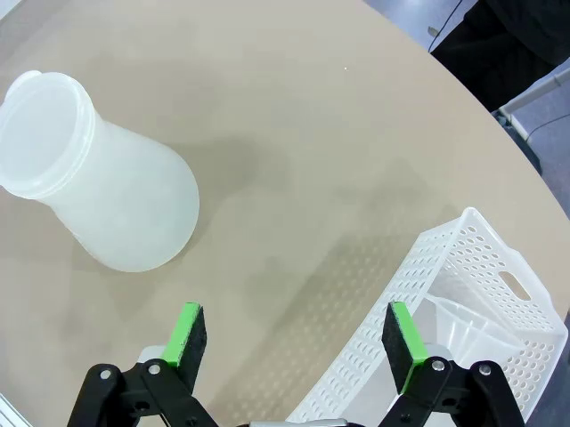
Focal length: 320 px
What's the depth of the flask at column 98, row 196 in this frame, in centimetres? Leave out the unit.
12.1

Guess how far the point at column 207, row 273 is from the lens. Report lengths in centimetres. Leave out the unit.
25.2

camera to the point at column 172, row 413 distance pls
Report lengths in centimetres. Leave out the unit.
7.3

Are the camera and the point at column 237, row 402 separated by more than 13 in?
No.

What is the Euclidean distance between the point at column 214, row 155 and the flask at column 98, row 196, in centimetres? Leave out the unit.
15.2

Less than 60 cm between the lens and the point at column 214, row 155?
Yes.

